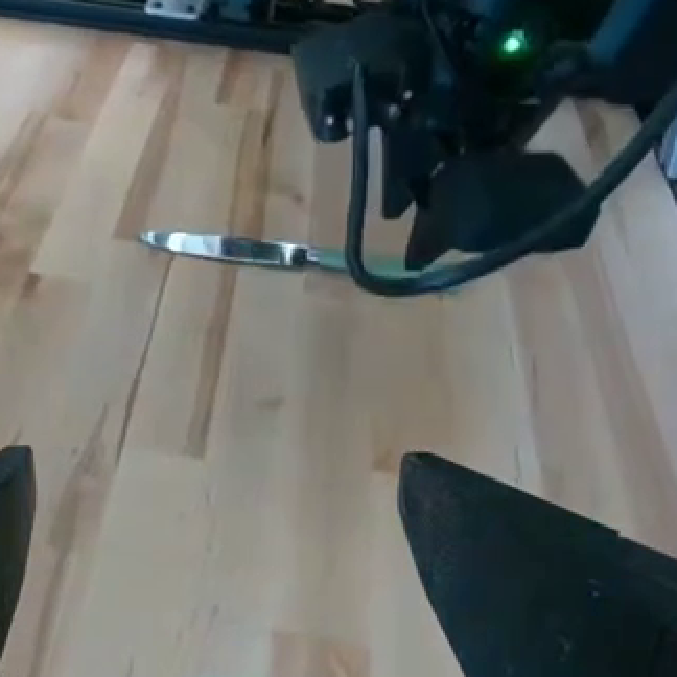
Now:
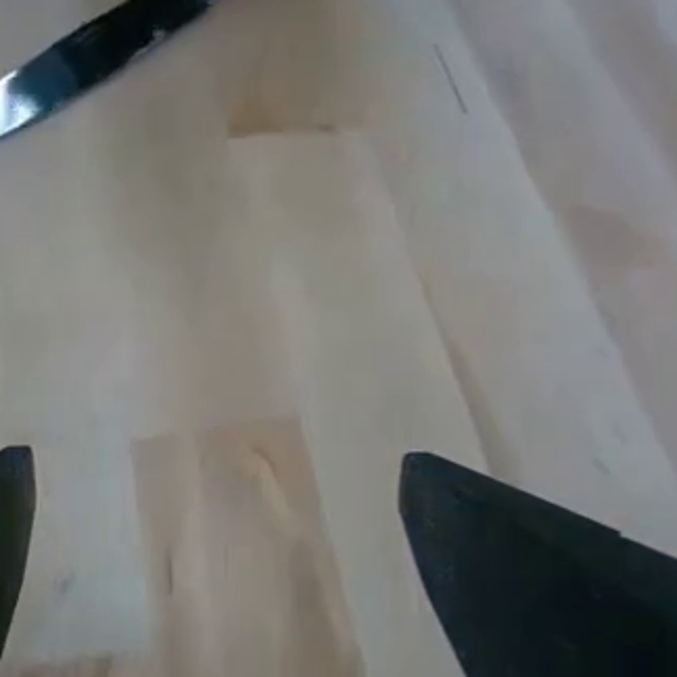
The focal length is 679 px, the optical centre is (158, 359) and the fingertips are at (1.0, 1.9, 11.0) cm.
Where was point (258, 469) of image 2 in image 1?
[339, 673]
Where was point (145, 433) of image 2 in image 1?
[281, 629]
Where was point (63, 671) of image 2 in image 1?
out of view
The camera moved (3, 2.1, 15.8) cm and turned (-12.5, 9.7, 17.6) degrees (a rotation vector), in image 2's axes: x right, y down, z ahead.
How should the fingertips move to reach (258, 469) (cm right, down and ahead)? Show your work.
In image 1: (339, 673)
Lens distortion: small, but there's too little parallax to triangulate reliably
Depth ≈ 16.5 cm
Right of the camera = (x − centre x) × depth ÷ focal length = (258 − 158) × 16.5 ÷ 679 = 2.4 cm
Down from the camera = (y − centre y) × depth ÷ focal length = (469 − 359) × 16.5 ÷ 679 = 2.7 cm
Offset = (right, down, depth) − fingertips = (2.4, 2.7, 16.5) − (1.0, 1.9, 11.0) = (1.4, 0.8, 5.5) cm
Between the fingers? no
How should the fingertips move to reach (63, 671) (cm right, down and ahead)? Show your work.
In image 1: out of view, so can't triangulate
Depth ≈ 14.4 cm
Right of the camera = (x − centre x) × depth ÷ focal length = (63 − 158) × 14.4 ÷ 679 = -2.0 cm
Down from the camera = (y − centre y) × depth ÷ focal length = (671 − 359) × 14.4 ÷ 679 = 6.6 cm
Offset = (right, down, depth) − fingertips = (-2.0, 6.6, 14.4) − (1.0, 1.9, 11.0) = (-3.0, 4.7, 3.4) cm
Between the fingers? no
